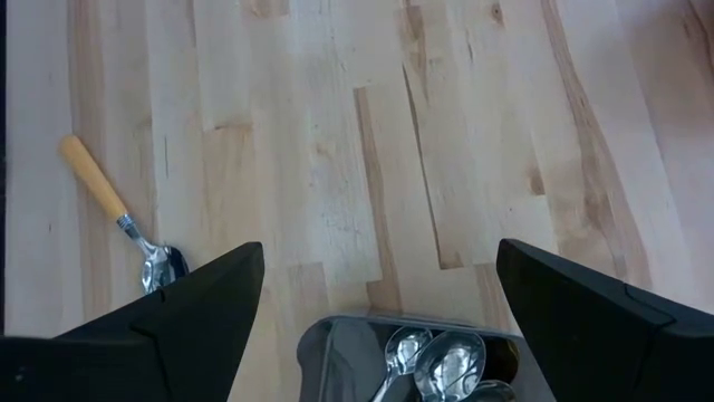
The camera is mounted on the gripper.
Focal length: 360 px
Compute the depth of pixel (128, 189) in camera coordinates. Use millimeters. Somewhere near 307 mm.
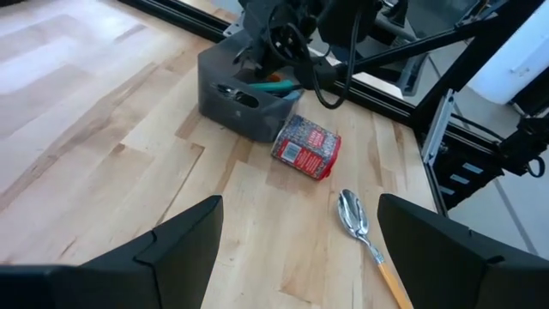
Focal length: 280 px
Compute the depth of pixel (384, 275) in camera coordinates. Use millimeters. Somewhere near 312 mm.
